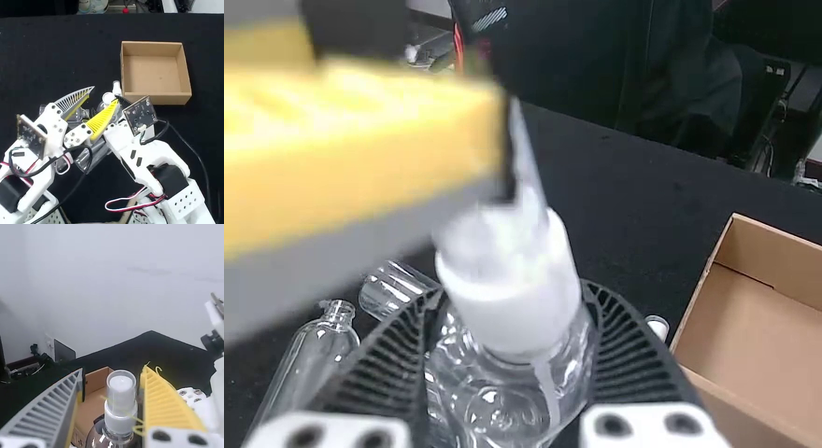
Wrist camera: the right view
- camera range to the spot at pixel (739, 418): 8.5 in
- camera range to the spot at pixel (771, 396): 10.3 in
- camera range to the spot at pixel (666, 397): 3.3 in
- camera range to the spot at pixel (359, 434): 2.9 in
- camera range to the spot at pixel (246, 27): 2.7 in
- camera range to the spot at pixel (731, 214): 14.4 in
